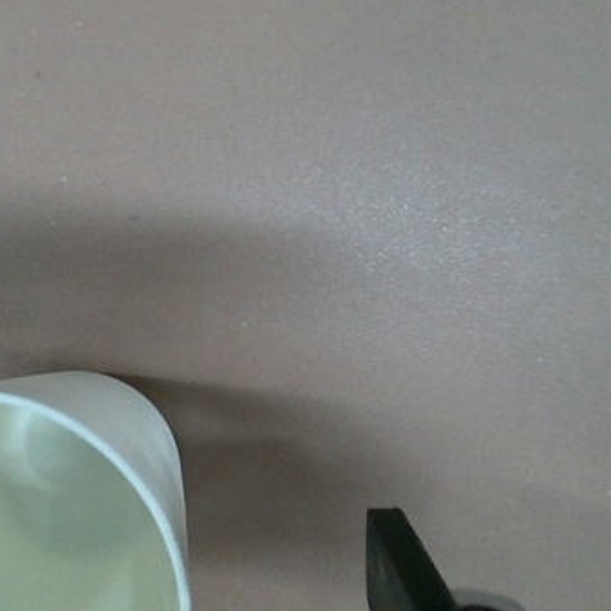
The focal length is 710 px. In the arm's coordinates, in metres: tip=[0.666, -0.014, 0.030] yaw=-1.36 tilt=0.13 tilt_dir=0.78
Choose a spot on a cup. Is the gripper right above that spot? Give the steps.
Cup: at (51, 469)
Going straight down, the gripper lands at: (174, 475)
Gap right in the picture: about -0.035 m
Gap up in the picture: about 0.001 m
Picture right, in the arm's axes = (cos(yaw), sin(yaw)) = (cos(-1.36), sin(-1.36)) = (0.209, -0.978)
Picture up, in the arm's axes = (-sin(yaw), cos(yaw)) = (0.978, 0.209)
Move = gap right * picture right + gap up * picture up = -0.035 * (0.209, -0.978) + 0.001 * (0.978, 0.209) = (-0.006, 0.034) m
New position = tip + move = (0.666, -0.014) + (-0.006, 0.034) = (0.660, 0.020) m
Distance to move = sqrt((-0.006)^2 + 0.034^2) = 0.035 m
Lined up (within 0.02 m)? 0.035 >= 0.02, so no
